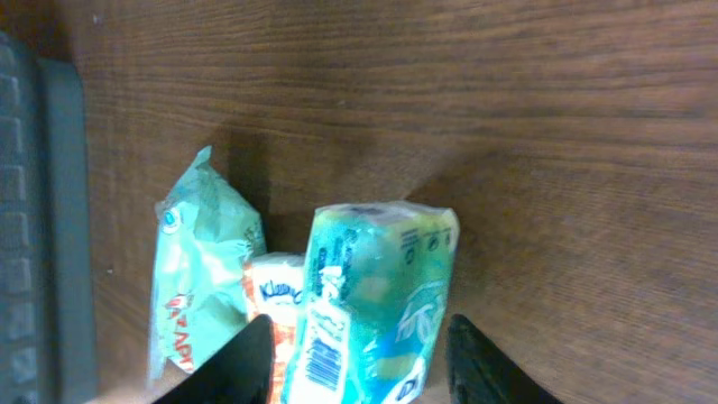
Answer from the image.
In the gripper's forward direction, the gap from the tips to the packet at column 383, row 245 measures 9 mm.
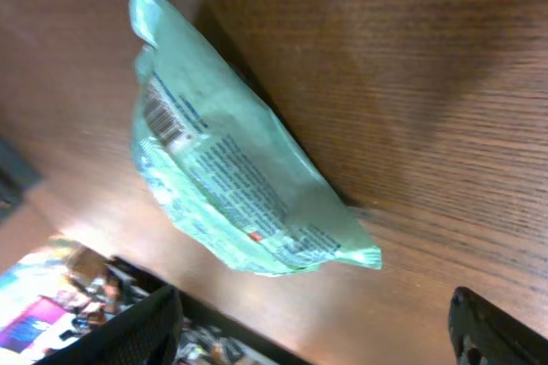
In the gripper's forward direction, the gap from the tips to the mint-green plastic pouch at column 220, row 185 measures 28 mm.
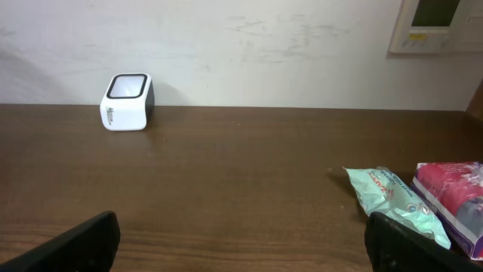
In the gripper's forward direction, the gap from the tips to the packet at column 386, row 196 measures 169 mm.
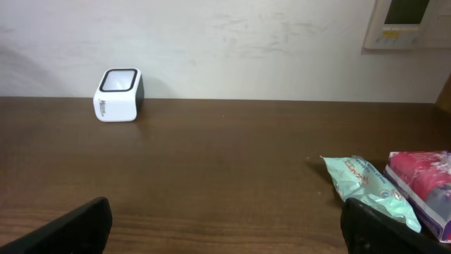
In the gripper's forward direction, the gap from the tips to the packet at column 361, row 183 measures 169 mm.
